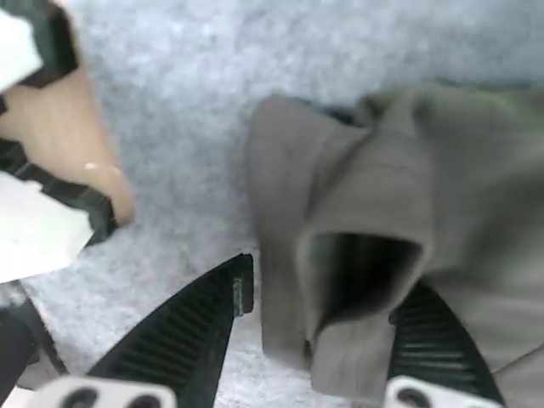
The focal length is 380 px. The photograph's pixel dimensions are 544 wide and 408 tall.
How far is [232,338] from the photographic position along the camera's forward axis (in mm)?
151

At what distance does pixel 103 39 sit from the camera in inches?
3.06

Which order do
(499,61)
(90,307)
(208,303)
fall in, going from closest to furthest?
(499,61) → (208,303) → (90,307)

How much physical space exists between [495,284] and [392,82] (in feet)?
0.189

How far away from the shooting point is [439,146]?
7.8 cm

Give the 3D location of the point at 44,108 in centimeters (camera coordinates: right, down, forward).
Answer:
(-6.0, -2.4, 9.7)

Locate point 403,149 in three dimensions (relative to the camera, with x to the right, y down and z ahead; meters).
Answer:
(0.025, -0.011, 0.077)

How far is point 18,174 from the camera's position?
112mm

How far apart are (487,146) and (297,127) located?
0.126 feet

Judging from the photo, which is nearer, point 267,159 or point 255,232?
point 267,159

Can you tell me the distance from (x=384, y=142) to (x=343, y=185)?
12 millimetres

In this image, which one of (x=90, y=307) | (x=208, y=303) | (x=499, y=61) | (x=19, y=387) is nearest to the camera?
(x=499, y=61)

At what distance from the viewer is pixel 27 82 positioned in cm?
8.8

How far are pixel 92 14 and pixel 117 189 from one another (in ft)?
0.163

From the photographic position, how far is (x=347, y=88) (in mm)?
77

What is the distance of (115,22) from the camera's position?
0.075m

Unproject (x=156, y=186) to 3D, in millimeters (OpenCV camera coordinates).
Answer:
(-33, -5, 103)

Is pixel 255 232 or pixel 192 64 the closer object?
pixel 192 64

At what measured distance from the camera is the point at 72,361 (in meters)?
0.194

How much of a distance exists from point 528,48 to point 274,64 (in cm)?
4.5

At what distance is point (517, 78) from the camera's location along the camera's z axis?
0.233 ft

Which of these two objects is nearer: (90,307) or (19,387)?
(90,307)

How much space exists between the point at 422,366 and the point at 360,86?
0.061m
